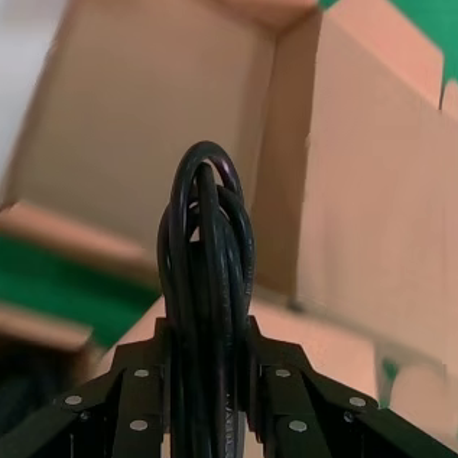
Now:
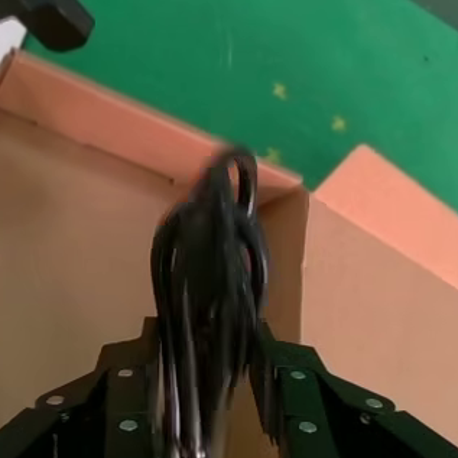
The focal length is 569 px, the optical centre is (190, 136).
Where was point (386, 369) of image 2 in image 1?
[373, 134]
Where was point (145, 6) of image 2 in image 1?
out of view
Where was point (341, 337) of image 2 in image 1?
[342, 105]
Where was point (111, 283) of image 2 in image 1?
[183, 60]
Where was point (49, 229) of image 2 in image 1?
[141, 19]
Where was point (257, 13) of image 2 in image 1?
out of view
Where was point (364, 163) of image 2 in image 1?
out of view
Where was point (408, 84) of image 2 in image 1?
out of view
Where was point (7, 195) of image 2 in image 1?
out of view
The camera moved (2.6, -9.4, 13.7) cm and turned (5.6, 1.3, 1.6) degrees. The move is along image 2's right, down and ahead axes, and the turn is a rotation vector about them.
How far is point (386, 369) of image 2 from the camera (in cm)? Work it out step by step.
Same point in image 1: (373, 134)
Lens distortion: small
Without the rotation = (373, 134) rotated by (-5.6, -1.3, -1.6) degrees = (360, 185)
Parallax in y = 185 - 369 = -184 px
Pixels from centre = 185 - 136 = 49 px
Depth = (focal length × move down - pixels from centre × move ahead) / parallax = (569 × (-9.4) - 49 × 13.7) / (-184) = (-5348.6 - 671.3) / (-184) = -6019.9 / (-184) = 32.7 cm
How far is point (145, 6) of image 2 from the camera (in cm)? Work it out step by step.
Same point in image 1: out of view, so can't triangulate
Estimated depth ≈ 41.2 cm
